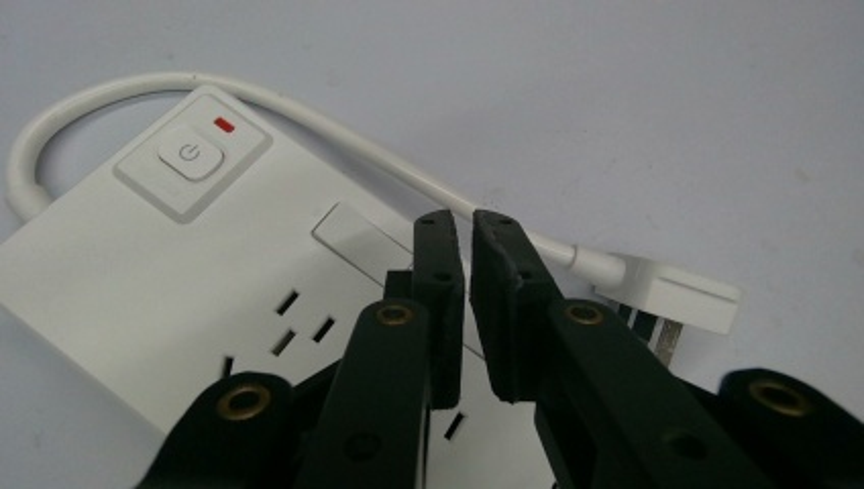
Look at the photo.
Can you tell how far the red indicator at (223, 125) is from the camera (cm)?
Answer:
13.7 cm
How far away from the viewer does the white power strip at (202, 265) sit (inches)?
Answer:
4.8 in
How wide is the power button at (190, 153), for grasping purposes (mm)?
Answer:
12 mm
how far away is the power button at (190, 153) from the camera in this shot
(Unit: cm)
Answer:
13.1 cm
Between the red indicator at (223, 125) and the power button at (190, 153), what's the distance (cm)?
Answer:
1.4 cm
